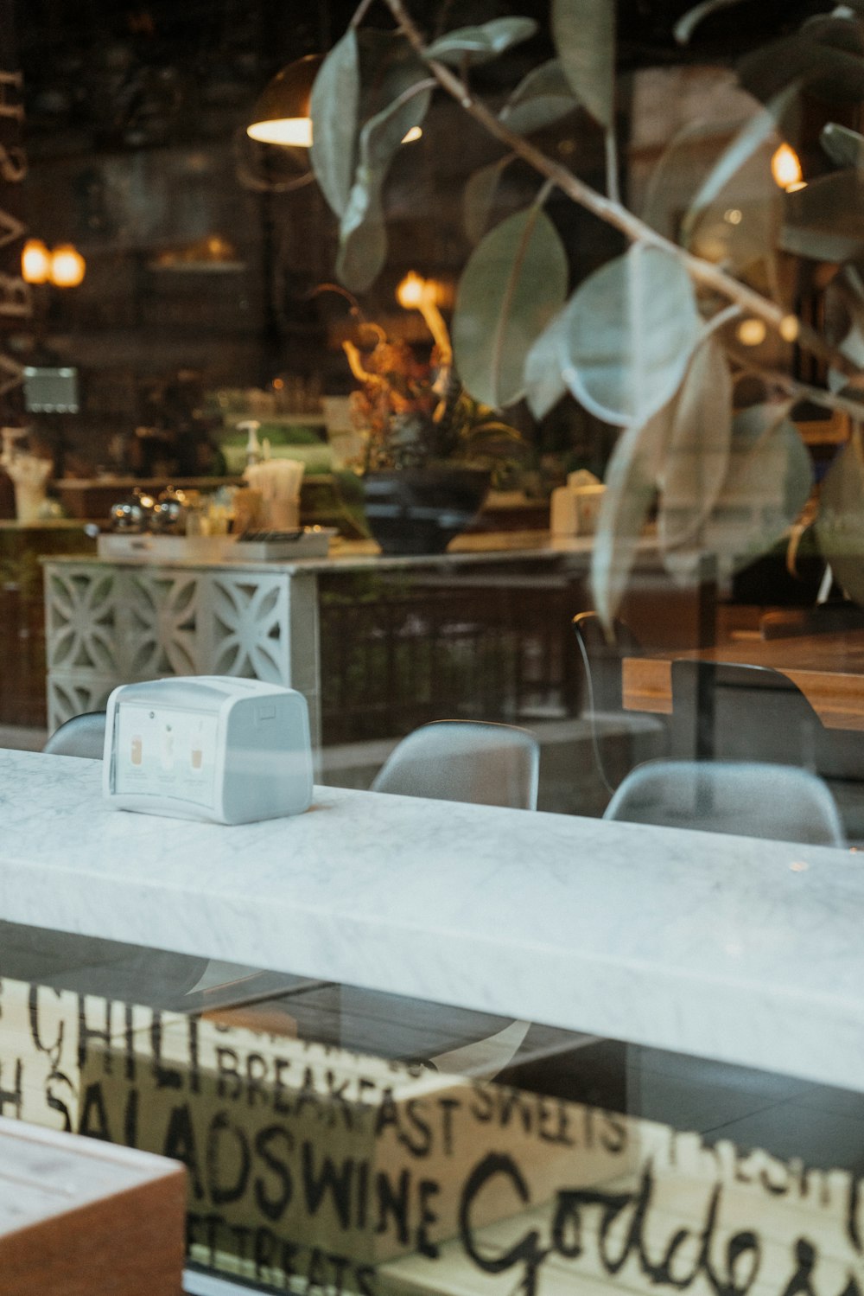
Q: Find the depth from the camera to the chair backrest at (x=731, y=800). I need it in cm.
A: 414.3
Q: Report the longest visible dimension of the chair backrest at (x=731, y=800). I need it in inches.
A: 15.3
